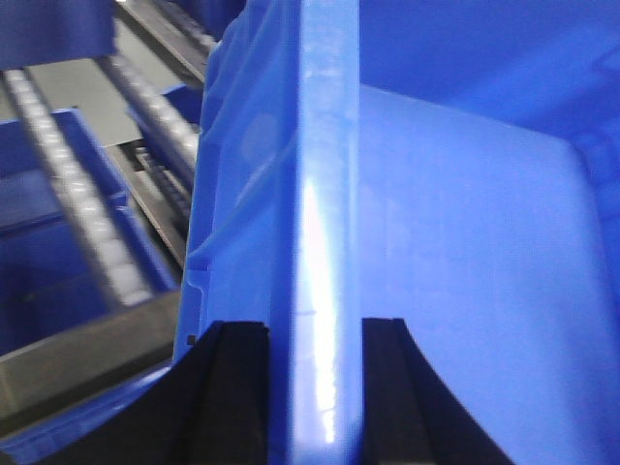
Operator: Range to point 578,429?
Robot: about 30.1cm
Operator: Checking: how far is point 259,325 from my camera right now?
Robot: about 10.4cm
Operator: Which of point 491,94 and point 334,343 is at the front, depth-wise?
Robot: point 334,343
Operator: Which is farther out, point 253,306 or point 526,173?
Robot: point 526,173
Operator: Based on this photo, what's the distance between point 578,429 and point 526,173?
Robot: about 17.4cm
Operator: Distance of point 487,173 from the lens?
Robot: about 34.0cm
